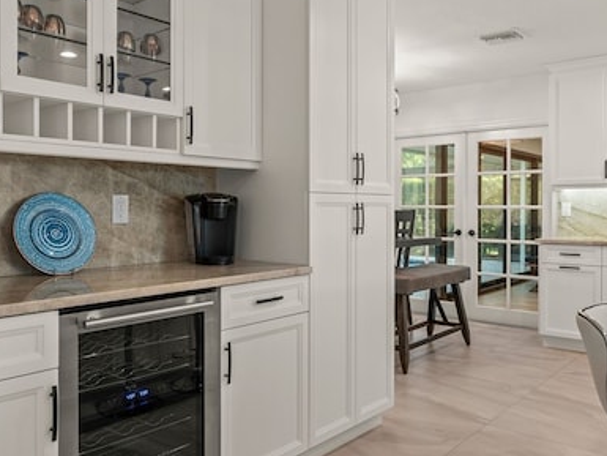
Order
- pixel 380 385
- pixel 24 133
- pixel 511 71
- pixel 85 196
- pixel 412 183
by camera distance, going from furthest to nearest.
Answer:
pixel 412 183, pixel 511 71, pixel 380 385, pixel 85 196, pixel 24 133

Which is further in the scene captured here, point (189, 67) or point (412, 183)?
point (412, 183)

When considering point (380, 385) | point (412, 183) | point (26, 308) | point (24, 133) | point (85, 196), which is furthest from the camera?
point (412, 183)

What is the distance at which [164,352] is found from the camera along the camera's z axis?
2.02m

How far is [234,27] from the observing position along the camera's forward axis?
8.53 feet

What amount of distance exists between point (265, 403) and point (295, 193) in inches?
37.0

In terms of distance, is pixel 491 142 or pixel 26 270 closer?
pixel 26 270

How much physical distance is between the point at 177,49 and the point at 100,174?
64 centimetres

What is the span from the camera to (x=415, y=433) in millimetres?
3063

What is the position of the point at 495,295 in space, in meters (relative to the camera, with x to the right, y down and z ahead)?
(1.96, 0.69, 5.84)

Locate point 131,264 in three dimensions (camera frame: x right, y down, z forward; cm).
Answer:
(-79, 17, 256)

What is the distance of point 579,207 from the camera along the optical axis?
17.5 feet

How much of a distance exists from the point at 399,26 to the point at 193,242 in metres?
2.40

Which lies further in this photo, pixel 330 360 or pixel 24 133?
pixel 330 360

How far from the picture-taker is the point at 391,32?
311 centimetres

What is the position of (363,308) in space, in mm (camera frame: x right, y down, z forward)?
(309, 415, 2939)

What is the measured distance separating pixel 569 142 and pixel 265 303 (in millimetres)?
3802

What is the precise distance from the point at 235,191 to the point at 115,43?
989 millimetres

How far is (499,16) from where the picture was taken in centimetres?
383

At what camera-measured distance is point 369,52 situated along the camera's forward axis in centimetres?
295

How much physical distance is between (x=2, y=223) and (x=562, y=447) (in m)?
2.82

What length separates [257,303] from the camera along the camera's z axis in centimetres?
234

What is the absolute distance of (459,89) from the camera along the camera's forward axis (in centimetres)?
596
